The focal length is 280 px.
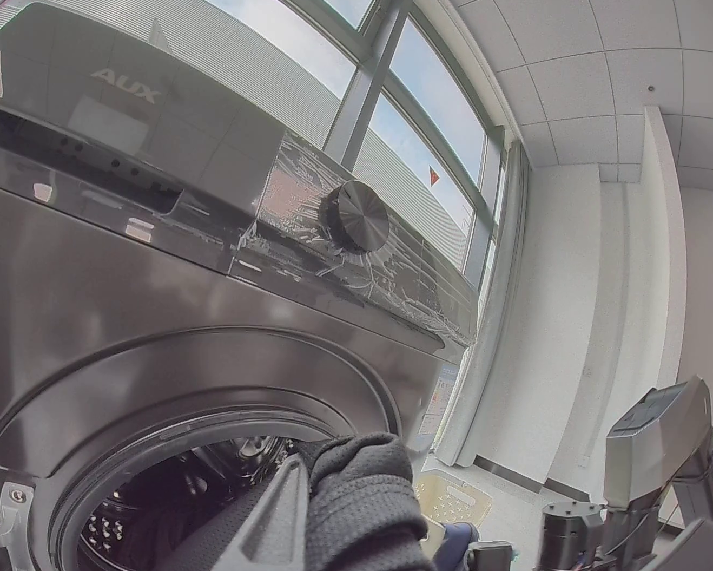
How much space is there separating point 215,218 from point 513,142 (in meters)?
3.03

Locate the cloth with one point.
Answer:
[364, 510]

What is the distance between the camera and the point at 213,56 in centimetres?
79.7

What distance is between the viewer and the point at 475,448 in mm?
1899

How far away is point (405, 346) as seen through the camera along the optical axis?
303mm

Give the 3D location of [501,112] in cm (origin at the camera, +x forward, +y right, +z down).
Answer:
(211.4, 128.1, -147.8)

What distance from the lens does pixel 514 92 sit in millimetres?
1889

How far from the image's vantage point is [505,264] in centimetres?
213.0

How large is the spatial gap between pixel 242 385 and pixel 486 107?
9.203 ft

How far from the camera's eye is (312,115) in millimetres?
1134

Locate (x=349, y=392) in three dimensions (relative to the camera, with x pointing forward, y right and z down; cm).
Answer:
(26.3, -0.5, 10.4)

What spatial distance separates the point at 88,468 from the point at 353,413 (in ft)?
0.78

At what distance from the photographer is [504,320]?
83.22 inches

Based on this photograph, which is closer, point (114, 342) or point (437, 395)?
point (114, 342)

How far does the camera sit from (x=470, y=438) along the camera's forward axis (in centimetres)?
193.6

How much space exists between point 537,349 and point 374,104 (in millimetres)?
2028

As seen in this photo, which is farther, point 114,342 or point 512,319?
point 512,319

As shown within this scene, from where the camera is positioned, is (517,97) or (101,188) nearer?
(101,188)
